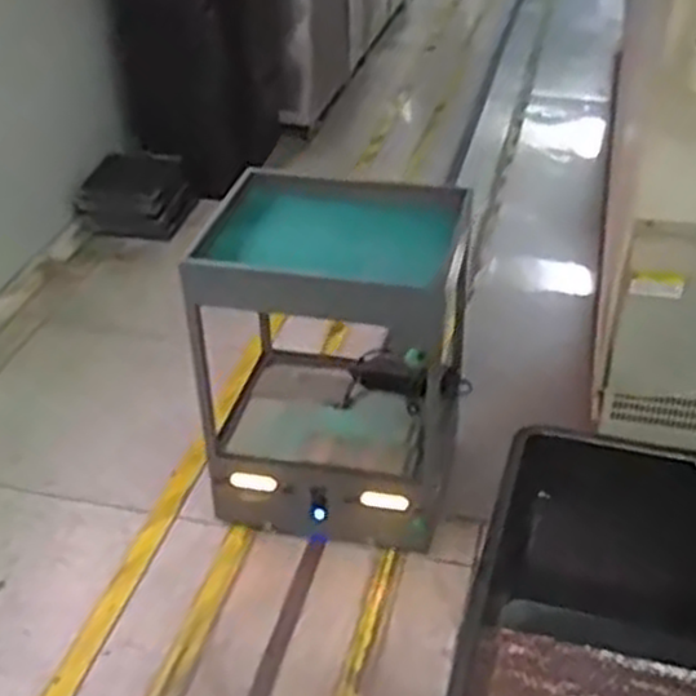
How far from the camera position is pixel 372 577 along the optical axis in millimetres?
1725

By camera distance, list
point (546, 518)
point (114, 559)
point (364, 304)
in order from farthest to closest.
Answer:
point (114, 559), point (364, 304), point (546, 518)

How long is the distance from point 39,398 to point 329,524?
0.81 meters

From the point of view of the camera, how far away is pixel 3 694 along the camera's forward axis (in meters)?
1.53

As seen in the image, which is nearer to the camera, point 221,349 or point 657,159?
point 657,159

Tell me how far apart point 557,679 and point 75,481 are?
115.6 centimetres

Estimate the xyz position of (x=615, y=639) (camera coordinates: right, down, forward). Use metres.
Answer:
(0.362, 0.396, 1.253)

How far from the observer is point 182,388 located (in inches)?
83.95

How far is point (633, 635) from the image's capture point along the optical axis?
1.26 metres

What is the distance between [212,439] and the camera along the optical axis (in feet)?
5.85

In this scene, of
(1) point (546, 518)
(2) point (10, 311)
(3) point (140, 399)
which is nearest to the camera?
(1) point (546, 518)

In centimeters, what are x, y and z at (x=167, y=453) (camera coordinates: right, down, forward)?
(-37.9, 22.5, 199.4)

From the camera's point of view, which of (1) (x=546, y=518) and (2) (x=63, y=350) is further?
(2) (x=63, y=350)

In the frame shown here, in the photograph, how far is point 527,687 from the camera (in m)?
1.18

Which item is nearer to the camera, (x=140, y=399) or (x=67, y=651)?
(x=67, y=651)

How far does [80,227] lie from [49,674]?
157.9 cm

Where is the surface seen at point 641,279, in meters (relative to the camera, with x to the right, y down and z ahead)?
(0.495, -0.112, 1.618)

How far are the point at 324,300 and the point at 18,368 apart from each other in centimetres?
104.0

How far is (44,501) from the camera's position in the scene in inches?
76.01

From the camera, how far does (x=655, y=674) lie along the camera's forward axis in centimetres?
120.6

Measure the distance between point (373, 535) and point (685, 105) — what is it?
91.8 centimetres

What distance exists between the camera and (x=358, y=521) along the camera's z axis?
5.813ft

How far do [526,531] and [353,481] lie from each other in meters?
0.58
